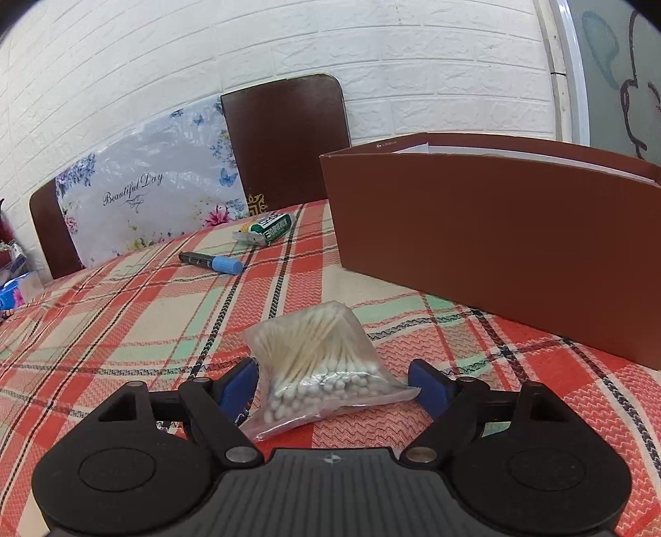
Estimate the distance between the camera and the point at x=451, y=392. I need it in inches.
approx. 3.7 inches

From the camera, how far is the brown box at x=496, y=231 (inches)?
approx. 6.1 inches

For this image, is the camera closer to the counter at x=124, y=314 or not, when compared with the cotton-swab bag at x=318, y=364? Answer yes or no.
no

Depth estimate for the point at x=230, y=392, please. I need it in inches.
approx. 3.9 inches

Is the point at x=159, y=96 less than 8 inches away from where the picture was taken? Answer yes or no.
no

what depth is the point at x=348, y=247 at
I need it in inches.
approx. 10.5 inches

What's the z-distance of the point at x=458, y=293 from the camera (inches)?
approx. 8.0 inches

